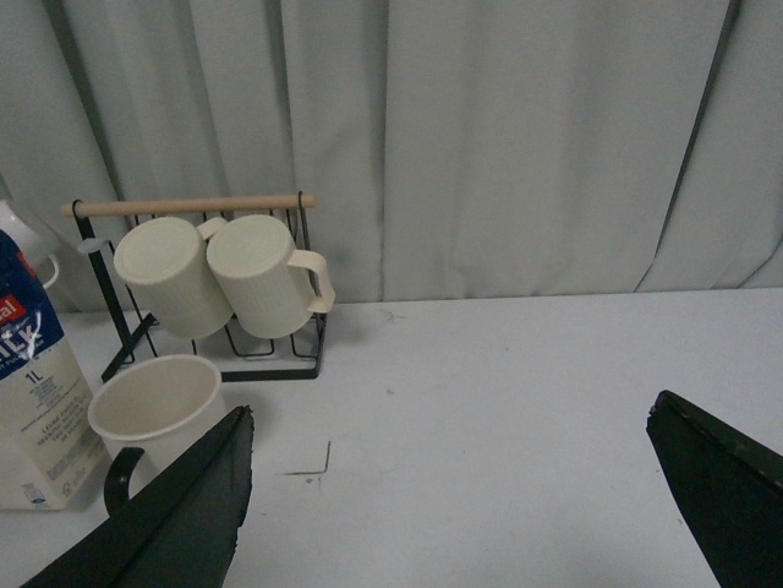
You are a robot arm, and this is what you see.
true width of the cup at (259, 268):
8.4 cm.
